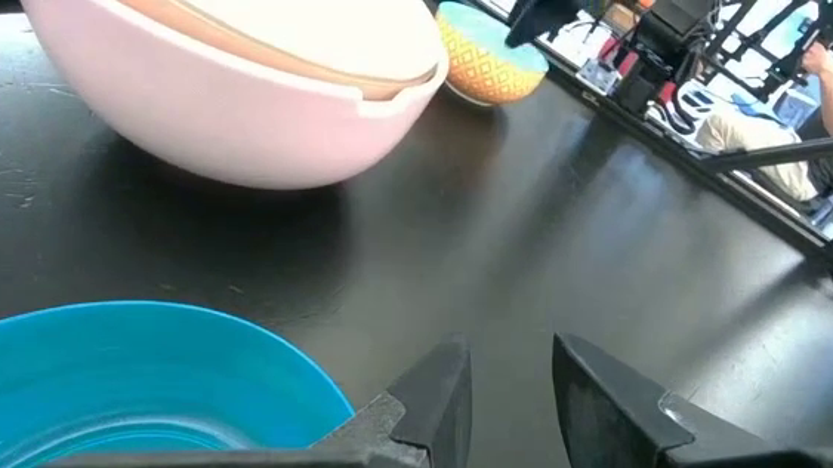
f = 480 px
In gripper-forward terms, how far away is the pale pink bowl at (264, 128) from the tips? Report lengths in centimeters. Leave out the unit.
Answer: 10.6
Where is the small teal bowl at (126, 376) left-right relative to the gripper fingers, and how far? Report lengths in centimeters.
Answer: left by 12.4
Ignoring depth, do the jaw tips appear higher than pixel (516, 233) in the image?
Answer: Nope.
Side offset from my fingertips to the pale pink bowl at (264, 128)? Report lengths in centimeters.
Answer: left by 9.4
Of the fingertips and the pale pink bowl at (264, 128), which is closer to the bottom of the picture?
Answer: The fingertips.
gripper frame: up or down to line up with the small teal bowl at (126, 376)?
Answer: down
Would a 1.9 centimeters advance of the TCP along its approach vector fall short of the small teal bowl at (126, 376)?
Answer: Yep.
